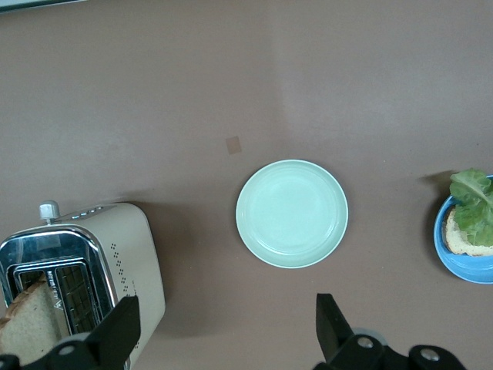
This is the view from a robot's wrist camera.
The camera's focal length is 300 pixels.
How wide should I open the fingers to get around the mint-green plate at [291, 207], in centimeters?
20.0 centimeters
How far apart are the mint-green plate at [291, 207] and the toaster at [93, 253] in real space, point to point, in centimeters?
32.7 centimeters
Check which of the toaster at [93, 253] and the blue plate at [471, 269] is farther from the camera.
the blue plate
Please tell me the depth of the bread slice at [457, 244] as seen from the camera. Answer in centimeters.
53.2 centimeters
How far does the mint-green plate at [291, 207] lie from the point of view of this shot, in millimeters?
547 millimeters
